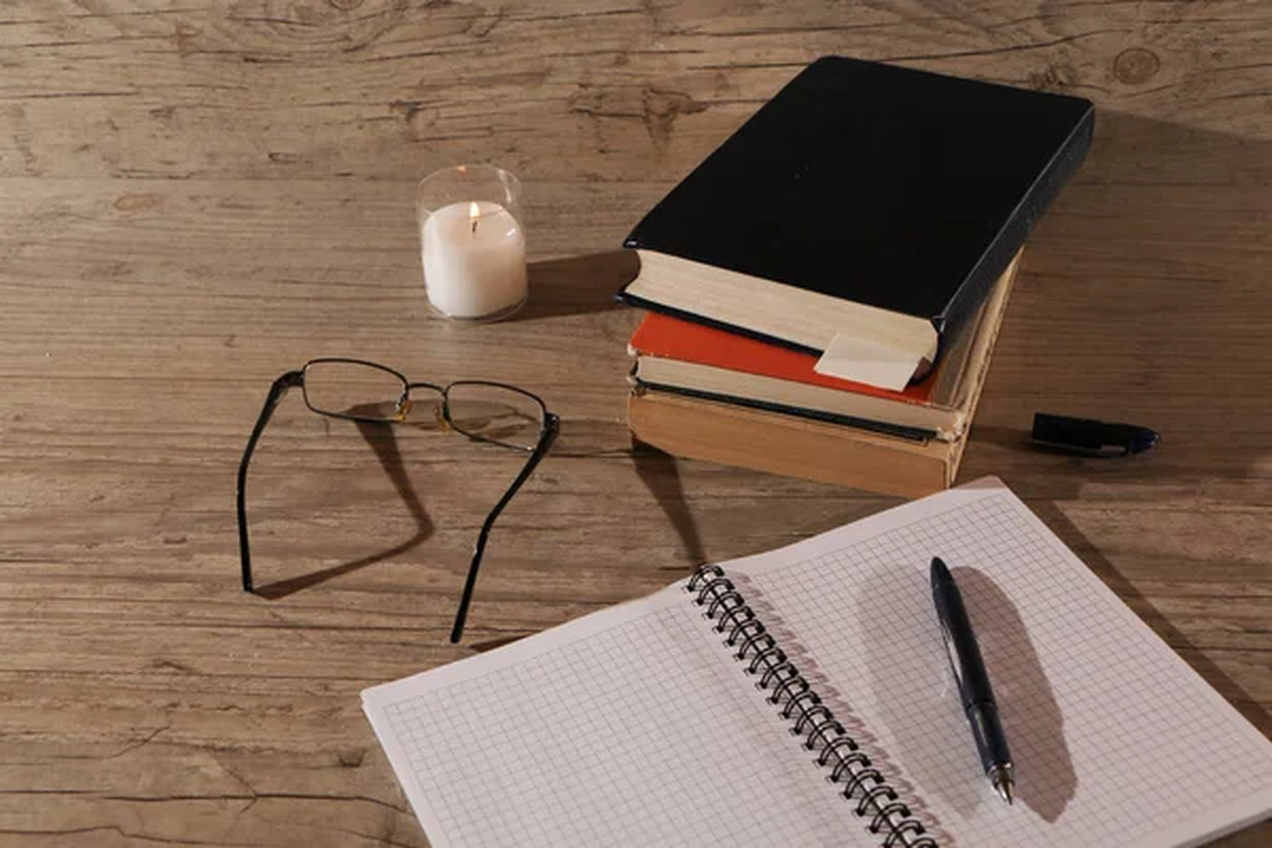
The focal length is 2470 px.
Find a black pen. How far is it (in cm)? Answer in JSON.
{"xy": [972, 681], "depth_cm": 93.4}
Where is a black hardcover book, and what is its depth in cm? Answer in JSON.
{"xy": [861, 206], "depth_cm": 109.5}
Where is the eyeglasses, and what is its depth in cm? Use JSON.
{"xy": [403, 405], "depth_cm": 111.3}
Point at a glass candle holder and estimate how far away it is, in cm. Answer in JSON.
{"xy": [471, 242], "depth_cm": 115.7}
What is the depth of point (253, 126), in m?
1.349
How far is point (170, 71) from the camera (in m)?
1.360
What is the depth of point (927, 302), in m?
1.027
